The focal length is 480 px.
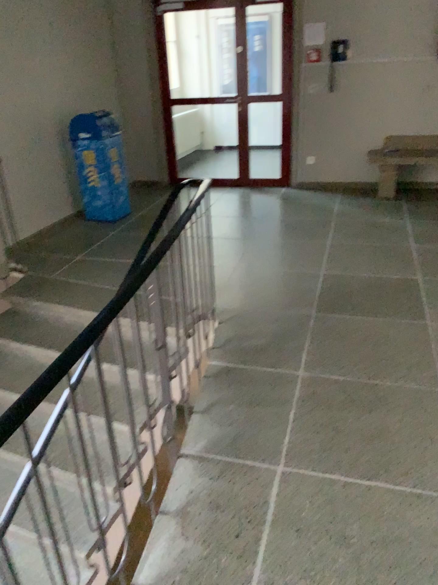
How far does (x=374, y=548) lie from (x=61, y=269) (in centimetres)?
321

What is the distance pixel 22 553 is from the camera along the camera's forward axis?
2633mm

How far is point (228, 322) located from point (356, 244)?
1.69 m

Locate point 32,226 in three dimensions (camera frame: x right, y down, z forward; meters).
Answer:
(-1.82, -0.58, 4.73)

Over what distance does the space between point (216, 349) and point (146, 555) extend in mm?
1328

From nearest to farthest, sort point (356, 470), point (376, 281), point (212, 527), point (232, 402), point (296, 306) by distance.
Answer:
point (212, 527) < point (356, 470) < point (232, 402) < point (296, 306) < point (376, 281)

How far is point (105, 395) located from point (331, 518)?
5.21 feet

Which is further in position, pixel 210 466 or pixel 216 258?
pixel 216 258

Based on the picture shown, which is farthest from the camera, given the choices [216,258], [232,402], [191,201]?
[216,258]

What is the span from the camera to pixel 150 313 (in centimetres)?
277

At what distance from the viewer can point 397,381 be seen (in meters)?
2.46

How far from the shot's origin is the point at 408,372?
2.52m

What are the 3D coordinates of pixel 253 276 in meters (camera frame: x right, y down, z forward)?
(0.27, -0.07, 3.71)

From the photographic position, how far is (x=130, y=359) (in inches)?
115

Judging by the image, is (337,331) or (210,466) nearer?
(210,466)

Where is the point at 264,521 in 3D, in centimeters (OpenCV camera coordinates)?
(17, 85, 176)

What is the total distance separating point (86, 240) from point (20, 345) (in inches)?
58.0

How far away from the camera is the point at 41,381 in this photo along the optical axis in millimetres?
863

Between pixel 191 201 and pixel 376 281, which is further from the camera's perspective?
pixel 376 281

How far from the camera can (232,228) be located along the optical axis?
4832 mm

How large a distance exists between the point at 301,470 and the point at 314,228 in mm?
3081

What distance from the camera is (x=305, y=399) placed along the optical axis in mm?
2377

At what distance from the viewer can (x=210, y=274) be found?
3.34 m
